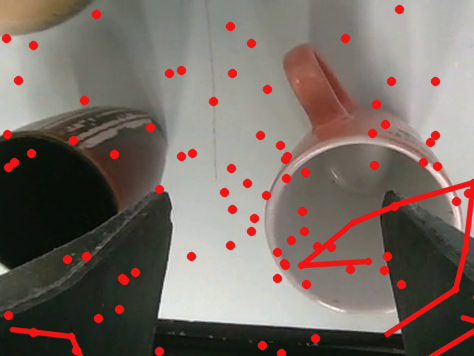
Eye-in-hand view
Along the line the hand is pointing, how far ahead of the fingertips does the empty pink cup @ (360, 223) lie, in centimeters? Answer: 4.1
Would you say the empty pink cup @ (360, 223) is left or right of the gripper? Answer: right
